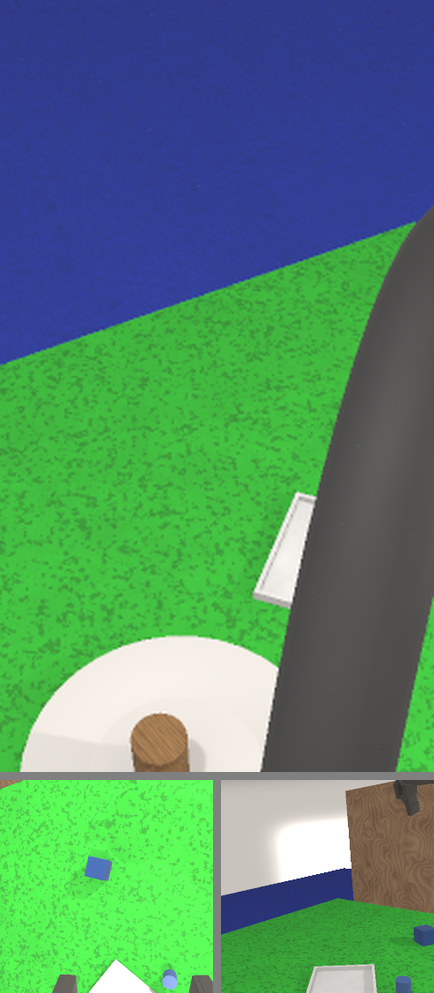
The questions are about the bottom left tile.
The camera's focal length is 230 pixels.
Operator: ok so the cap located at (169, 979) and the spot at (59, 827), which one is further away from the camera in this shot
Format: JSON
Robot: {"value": "spot at (59, 827)"}
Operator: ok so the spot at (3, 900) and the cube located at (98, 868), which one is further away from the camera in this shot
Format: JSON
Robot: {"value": "spot at (3, 900)"}
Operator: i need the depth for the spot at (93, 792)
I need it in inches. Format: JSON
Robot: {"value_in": 15.2}
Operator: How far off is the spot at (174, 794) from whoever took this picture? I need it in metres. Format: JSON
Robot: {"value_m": 0.352}
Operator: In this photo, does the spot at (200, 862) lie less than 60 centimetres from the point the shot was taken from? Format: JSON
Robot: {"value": true}
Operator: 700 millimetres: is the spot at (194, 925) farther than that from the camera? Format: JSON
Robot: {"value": false}
